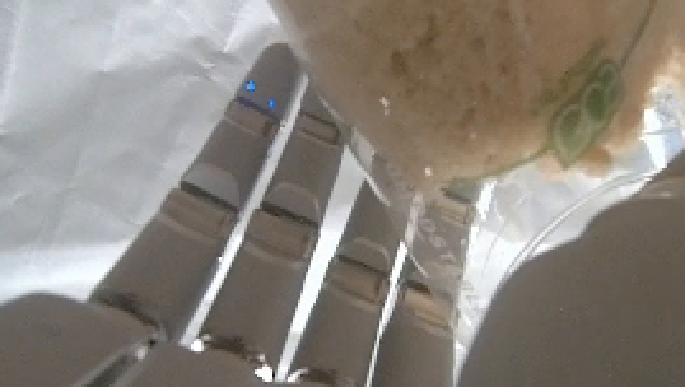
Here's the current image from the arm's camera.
Need to know if the spot at <136, 105> is further from the camera than the spot at <64, 288>. (Y/N)
N

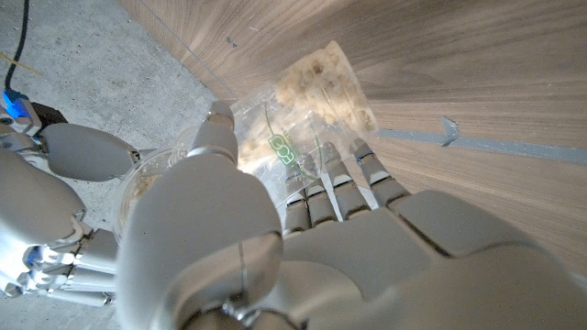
Need to know if the tape strip at <450, 133> is further from the camera than the sugar-filled cup at <315, 96>. (Y/N)
Y

